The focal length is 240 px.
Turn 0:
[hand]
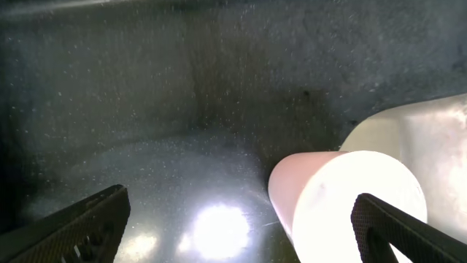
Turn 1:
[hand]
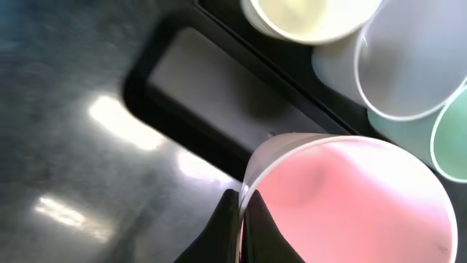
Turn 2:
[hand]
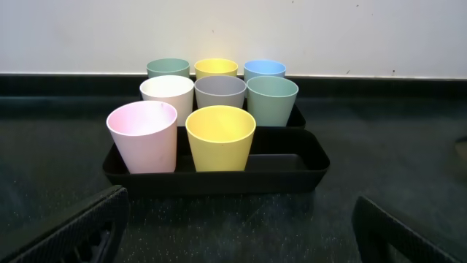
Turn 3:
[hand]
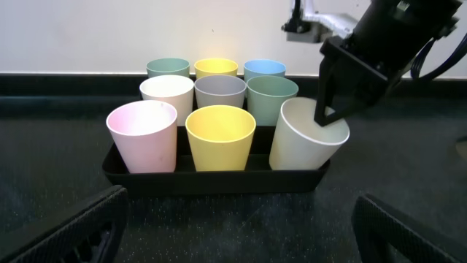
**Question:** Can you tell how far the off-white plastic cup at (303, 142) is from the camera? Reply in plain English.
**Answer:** Close to 24.3 cm.

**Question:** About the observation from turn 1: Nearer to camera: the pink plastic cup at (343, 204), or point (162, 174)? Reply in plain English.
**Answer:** The pink plastic cup at (343, 204), by the look of it.

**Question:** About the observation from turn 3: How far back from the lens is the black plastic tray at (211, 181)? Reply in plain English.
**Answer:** It's about 26.9 cm away.

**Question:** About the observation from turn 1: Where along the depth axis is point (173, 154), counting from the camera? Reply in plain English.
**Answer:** The depth is 22.6 cm.

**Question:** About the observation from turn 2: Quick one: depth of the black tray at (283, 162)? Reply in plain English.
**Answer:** 33.9 cm from the camera.

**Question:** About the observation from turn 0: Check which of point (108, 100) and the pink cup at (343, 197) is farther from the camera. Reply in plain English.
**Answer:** Point (108, 100) lies farther out.

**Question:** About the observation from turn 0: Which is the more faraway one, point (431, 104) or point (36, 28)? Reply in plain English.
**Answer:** Point (431, 104) is farther.

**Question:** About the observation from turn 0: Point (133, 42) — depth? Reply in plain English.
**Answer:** Approximately 18.6 cm.

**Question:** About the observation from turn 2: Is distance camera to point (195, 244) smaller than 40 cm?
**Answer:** Yes.

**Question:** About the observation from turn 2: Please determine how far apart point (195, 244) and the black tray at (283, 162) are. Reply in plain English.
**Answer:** I get 16.8 cm.

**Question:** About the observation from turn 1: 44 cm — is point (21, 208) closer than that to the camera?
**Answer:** Yes.

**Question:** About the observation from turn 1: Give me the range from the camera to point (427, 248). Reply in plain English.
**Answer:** Depth: 8.5 cm.

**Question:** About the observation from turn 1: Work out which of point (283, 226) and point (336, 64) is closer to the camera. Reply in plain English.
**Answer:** Point (283, 226) is closer.

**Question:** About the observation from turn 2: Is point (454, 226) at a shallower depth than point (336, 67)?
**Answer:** Yes.

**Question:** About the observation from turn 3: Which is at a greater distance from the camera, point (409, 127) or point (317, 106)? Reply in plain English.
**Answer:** point (409, 127)

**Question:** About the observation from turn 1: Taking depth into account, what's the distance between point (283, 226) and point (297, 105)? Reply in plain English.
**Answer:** They're about 12.6 cm apart.

